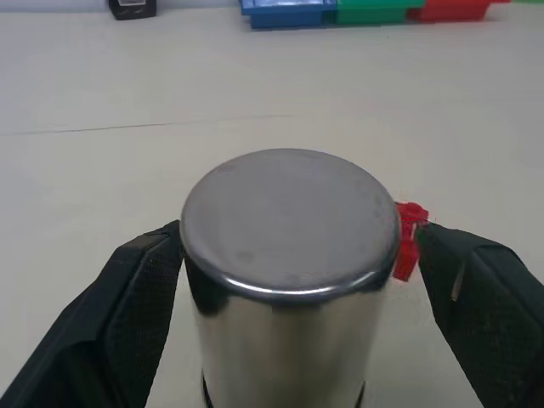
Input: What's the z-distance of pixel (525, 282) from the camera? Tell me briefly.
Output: 2.4 inches from the camera.
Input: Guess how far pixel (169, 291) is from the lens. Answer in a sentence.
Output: It's about 3.1 inches away.
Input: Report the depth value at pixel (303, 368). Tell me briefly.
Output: Approximately 2.8 inches.
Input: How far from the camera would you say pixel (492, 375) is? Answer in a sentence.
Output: The depth is 2.5 inches.
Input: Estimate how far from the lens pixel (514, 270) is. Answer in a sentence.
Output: I'd estimate 2.5 inches.
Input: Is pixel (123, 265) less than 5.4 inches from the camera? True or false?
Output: true
